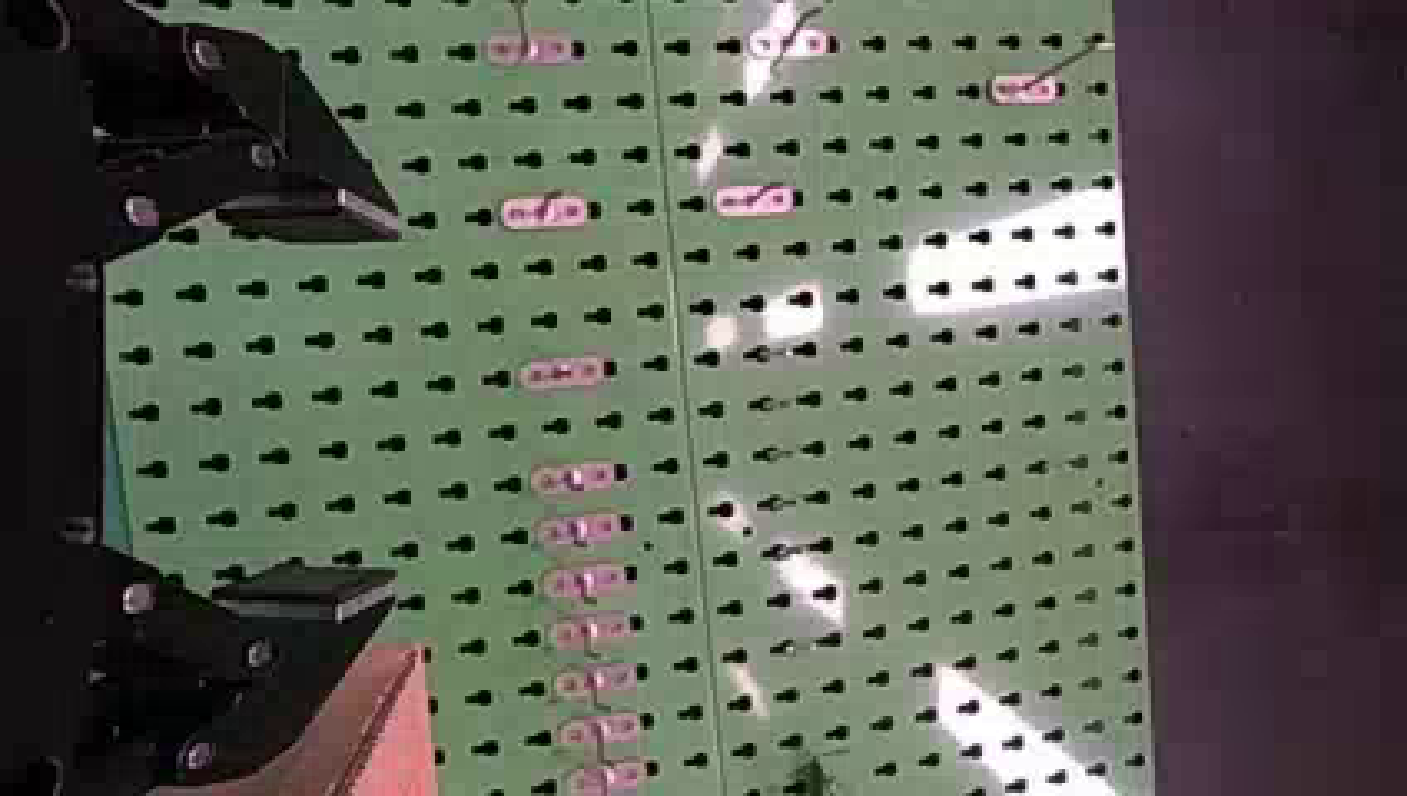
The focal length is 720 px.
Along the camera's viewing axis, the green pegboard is 69 cm out.
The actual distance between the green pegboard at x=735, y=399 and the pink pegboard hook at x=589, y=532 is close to 19 cm.
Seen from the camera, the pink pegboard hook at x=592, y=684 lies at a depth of 68 cm.
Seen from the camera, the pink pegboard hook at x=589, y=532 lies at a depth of 68 cm.
